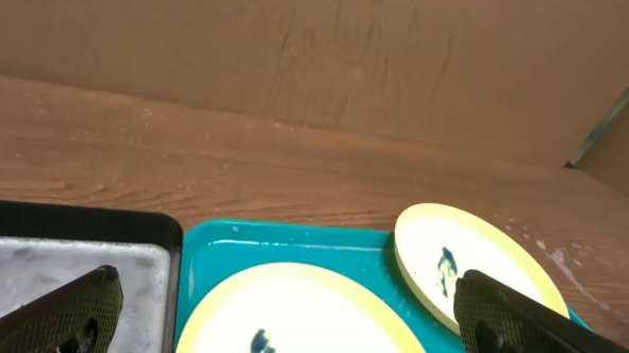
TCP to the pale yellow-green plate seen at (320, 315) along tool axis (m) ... 0.137
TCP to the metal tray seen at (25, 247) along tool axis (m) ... 0.144
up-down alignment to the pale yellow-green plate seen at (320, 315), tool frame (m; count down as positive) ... 0.175
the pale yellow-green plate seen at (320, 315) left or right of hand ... right
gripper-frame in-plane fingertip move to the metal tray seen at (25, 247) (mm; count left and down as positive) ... [210, 108]
